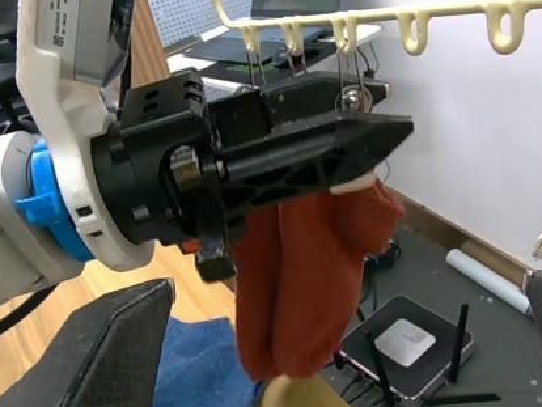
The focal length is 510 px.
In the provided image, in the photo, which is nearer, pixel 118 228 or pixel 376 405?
pixel 118 228

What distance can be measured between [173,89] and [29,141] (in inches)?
2.40

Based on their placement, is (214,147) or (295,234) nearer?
(214,147)

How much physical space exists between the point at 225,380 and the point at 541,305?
32.7 cm

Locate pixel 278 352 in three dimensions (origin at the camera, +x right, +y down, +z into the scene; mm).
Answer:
(5, 96, 325)

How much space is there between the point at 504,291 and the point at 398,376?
0.34 meters

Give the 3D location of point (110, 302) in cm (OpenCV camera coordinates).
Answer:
(-2.7, 1.7, 8.6)

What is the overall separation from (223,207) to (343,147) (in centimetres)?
4.7

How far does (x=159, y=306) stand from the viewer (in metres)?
0.10

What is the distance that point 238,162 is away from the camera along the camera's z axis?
0.594ft

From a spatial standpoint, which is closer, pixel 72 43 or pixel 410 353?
pixel 72 43

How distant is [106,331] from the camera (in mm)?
76

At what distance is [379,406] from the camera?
988mm

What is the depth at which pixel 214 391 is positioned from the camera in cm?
38.3

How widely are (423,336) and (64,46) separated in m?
0.99

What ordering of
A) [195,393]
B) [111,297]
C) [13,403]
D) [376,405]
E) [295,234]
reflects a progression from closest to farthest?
[13,403] < [111,297] < [295,234] < [195,393] < [376,405]

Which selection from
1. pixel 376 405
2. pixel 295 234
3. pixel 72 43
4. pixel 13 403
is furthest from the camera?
pixel 376 405

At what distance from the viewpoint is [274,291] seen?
1.007 feet

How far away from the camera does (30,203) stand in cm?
18.4

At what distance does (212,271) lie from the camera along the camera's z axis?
0.572ft

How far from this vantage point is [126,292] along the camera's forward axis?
0.307 feet

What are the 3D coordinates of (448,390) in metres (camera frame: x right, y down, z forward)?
(0.357, 0.377, 0.987)

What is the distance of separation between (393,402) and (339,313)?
30.20 inches
